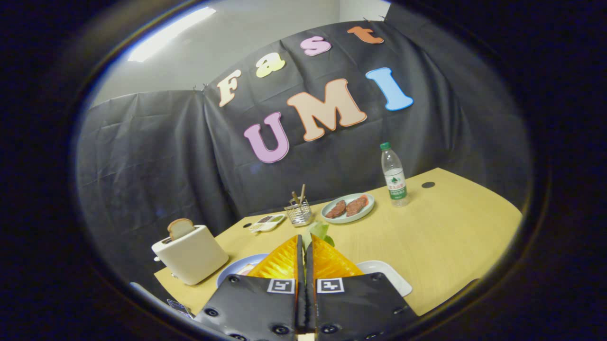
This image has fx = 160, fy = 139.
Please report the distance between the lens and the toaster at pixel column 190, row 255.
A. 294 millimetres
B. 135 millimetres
A
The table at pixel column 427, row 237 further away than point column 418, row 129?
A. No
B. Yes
A
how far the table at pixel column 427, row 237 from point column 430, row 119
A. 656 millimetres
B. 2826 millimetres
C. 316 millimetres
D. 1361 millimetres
A
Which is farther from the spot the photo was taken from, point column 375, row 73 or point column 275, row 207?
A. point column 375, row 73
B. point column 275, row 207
B
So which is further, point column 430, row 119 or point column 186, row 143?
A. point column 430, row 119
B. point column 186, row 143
B
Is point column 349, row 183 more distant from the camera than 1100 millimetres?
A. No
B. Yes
A
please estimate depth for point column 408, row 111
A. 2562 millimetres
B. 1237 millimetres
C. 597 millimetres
C
